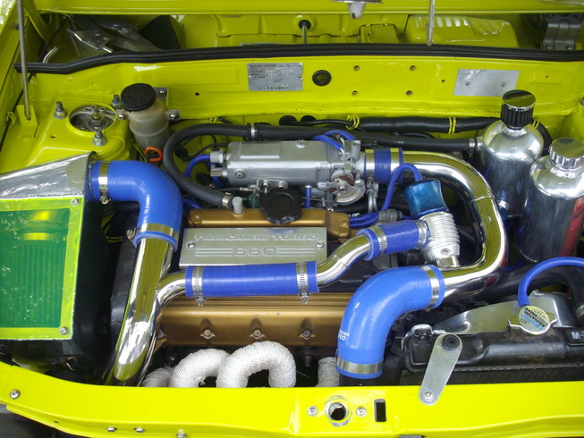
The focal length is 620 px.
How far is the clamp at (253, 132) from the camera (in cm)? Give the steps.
Opposite edges: (253, 123), (254, 140)
Actual size ~ 2.9 cm
Size in the image = sqrt((254 - 253)**2 + (140 - 123)**2) = 17 px
Depth = focal length * actual size / size in the image = 620 * 2.9 / 17 = 105.8 cm
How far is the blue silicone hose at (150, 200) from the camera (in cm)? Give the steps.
Opposite edges: (88, 197), (181, 197)
Actual size ~ 13.1 cm
Size in the image = 181 - 88 = 93 px
Depth = focal length * actual size / size in the image = 620 * 13.1 / 93 = 87.3 cm
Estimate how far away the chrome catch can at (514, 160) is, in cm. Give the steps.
Opposite edges: (535, 97), (496, 200)
Actual size ~ 19.1 cm
Size in the image = sqrt((535 - 496)**2 + (200 - 97)**2) = 110 px
Depth = focal length * actual size / size in the image = 620 * 19.1 / 110 = 107.7 cm
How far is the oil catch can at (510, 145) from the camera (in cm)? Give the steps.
Opposite edges: (534, 96), (495, 199)
Actual size ~ 19.1 cm
Size in the image = sqrt((534 - 495)**2 + (199 - 96)**2) = 110 px
Depth = focal length * actual size / size in the image = 620 * 19.1 / 110 = 107.7 cm
